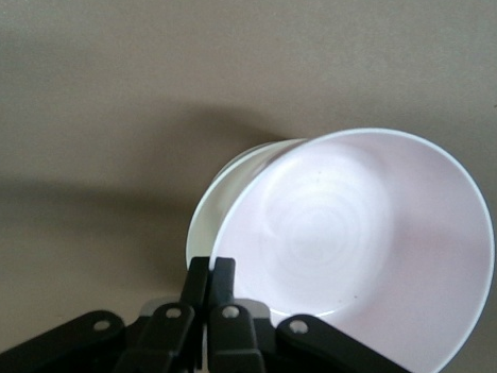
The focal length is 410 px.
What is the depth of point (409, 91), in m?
0.26
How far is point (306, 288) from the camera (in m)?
0.20
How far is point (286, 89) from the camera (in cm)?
24.2
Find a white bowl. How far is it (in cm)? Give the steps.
Location: (358, 229)
Opposite edges: (213, 182), (489, 282)
Size in the image = sqrt((489 - 213)^2 + (282 - 182)^2) = 294 px
Real size ≈ 13.5 cm
Distance from the camera = focal length * real size / size in the image = 410 * 13.5 / 294 = 18.8 cm
